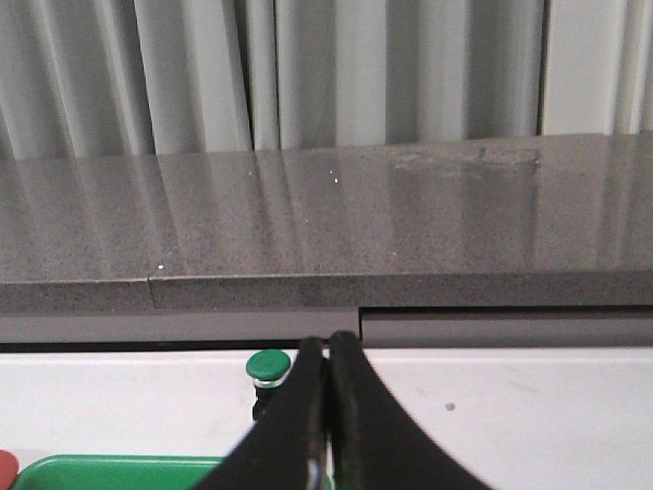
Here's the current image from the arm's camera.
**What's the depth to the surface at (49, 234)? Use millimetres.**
That's 719 millimetres.

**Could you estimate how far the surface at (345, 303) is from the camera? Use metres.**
The surface at (345, 303) sits about 0.568 metres away.

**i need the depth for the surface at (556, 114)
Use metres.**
The depth is 1.019 metres.

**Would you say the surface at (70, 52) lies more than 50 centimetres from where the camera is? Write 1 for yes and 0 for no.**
1

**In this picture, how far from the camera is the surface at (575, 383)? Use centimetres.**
Somewhere near 52.6 centimetres.

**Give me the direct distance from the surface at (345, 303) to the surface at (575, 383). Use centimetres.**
Around 23.4 centimetres, point to point.

